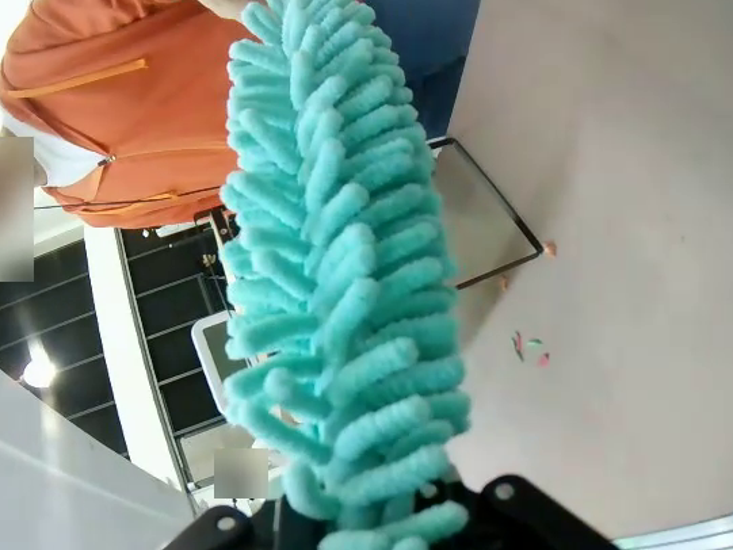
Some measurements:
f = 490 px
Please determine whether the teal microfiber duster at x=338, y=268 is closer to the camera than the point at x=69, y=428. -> Yes
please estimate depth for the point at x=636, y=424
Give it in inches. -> About 19.0 inches
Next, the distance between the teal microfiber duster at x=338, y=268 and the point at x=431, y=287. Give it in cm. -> About 2.3 centimetres
